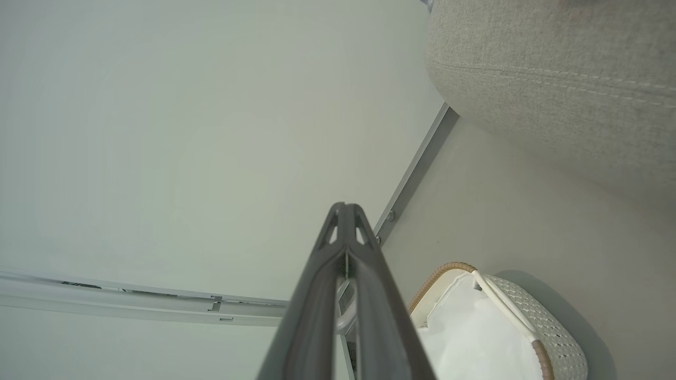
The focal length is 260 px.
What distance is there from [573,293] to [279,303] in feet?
2.618

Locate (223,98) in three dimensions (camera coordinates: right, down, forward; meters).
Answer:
(-0.244, -0.196, 0.549)

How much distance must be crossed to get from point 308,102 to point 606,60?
0.518m

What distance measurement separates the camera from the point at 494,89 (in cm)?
23.0

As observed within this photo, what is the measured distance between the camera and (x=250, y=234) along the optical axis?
2.414 ft

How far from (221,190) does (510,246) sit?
65.5 centimetres

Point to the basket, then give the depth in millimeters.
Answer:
[555, 327], 328 millimeters

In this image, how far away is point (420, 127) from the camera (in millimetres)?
671

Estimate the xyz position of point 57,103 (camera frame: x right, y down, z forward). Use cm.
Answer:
(-54.9, -17.0, 47.6)

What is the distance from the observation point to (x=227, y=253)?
29.69 inches

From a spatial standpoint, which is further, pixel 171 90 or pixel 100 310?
pixel 100 310

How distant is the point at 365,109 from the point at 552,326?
52.1 cm

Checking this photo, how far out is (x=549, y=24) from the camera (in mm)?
164

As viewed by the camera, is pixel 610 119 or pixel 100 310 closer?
pixel 610 119

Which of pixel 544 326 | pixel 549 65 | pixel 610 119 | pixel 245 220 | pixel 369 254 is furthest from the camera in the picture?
pixel 245 220

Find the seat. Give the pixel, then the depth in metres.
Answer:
[555,53], 0.164 metres

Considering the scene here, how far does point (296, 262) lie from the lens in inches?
32.46

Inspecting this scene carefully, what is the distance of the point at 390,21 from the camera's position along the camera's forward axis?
1.762 ft

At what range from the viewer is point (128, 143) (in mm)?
545
